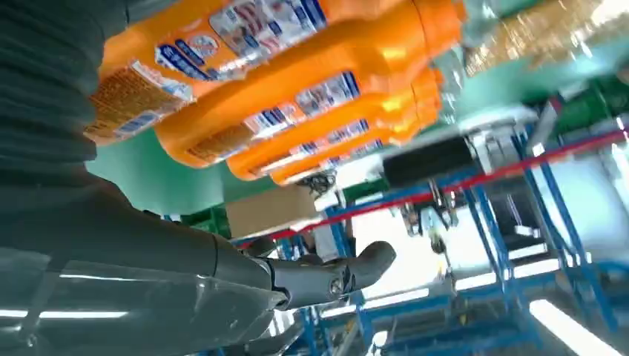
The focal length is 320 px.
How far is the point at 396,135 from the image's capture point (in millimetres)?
461

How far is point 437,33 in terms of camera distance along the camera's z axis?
23.7cm

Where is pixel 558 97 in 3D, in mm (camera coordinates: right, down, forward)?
(559, -190, 729)

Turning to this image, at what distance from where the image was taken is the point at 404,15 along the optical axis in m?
0.223

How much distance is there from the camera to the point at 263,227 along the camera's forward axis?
939 mm

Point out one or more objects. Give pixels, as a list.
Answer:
- bottles [297,67]

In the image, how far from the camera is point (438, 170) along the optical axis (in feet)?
3.204

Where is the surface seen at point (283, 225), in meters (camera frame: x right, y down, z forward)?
(-0.091, 0.131, 0.934)

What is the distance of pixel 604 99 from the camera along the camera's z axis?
84.34 inches

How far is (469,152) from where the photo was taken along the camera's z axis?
96.8 centimetres

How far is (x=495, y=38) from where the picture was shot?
14.21 inches
